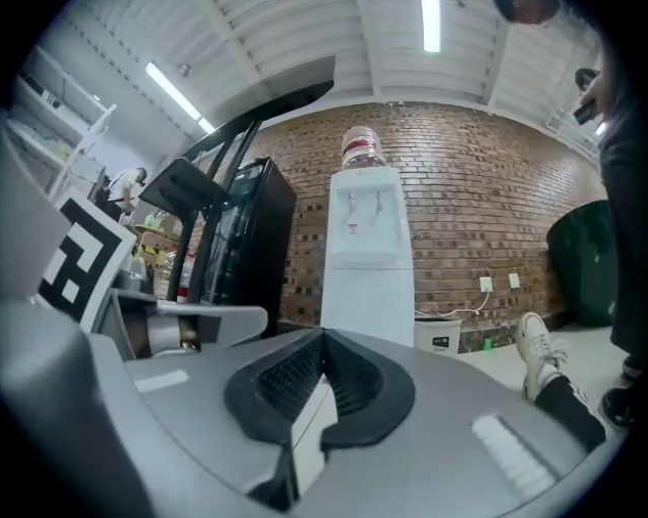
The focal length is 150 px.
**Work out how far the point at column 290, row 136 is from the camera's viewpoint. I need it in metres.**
Around 1.41 m.

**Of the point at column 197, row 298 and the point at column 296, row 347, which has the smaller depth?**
The point at column 296, row 347, it seems.

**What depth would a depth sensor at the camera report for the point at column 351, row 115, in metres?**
I'd say 1.28 m.

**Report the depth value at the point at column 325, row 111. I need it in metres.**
The depth is 1.41 m.

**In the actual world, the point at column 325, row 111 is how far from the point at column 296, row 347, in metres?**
It's about 2.25 m.

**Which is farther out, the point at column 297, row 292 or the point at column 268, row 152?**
The point at column 268, row 152 is the farther one.

